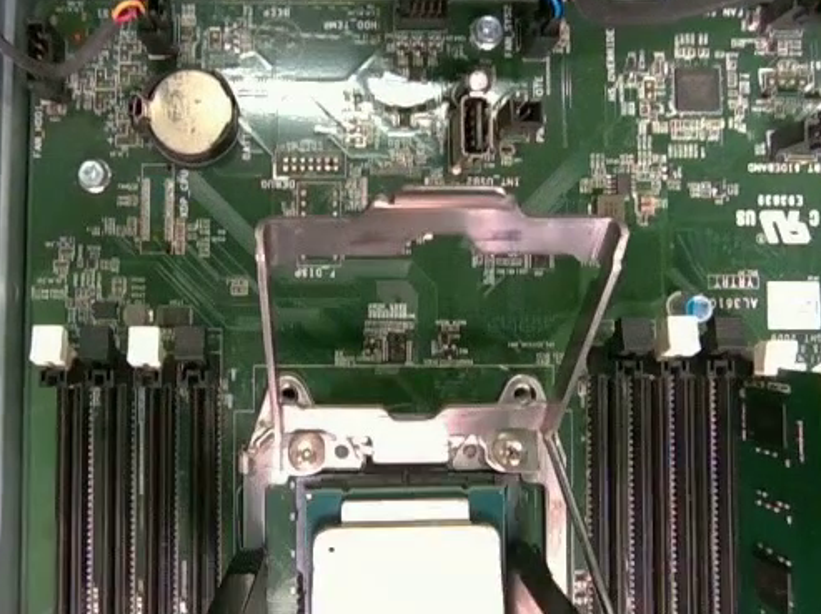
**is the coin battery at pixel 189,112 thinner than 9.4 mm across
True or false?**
false

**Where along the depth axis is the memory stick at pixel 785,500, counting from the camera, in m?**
approx. 0.135 m

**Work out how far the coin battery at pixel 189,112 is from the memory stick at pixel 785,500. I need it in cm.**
approx. 15.4 cm

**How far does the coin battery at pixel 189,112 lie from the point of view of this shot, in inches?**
approx. 6.0 in

